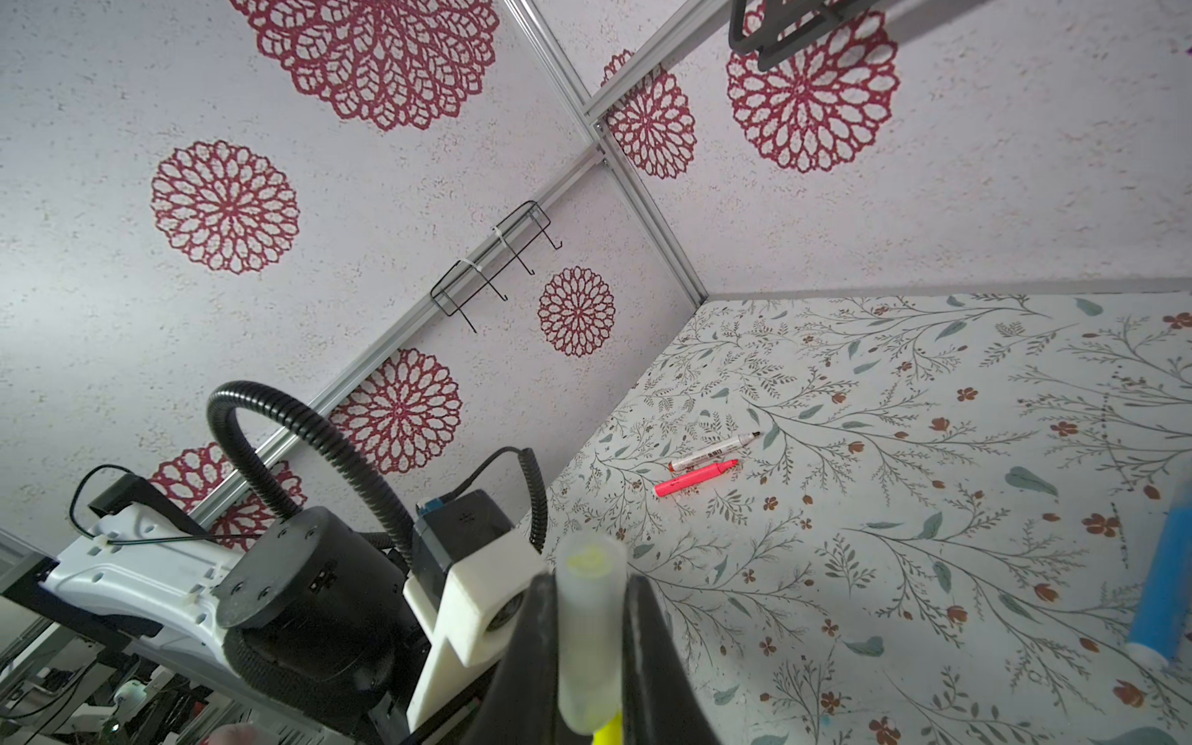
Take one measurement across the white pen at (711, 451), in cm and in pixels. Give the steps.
Real size ≈ 12.9 cm
Edges: (669, 468), (760, 432)
Size in pixels = sqrt((760 - 669)^2 + (468 - 432)^2) = 98 px
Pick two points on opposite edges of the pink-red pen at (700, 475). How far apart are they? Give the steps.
Real size ≈ 11.7 cm
Edges: (655, 492), (738, 461)
Size in pixels = sqrt((738 - 655)^2 + (492 - 461)^2) = 89 px
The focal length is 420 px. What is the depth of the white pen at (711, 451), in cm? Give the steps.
Distance from the camera = focal length * real size / size in pixels = 420 * 12.9 / 98 = 55.3 cm
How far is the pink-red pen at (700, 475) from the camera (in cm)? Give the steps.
Distance from the camera = focal length * real size / size in pixels = 420 * 11.7 / 89 = 55.2 cm
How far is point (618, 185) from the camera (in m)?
0.85
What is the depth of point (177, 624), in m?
0.28
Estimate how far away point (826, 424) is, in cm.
48.5
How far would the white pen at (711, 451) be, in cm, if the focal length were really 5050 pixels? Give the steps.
Distance from the camera = focal length * real size / size in pixels = 5050 * 12.9 / 98 = 664.7 cm
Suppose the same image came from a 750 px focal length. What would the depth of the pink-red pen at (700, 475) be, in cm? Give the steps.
Distance from the camera = focal length * real size / size in pixels = 750 * 11.7 / 89 = 98.6 cm
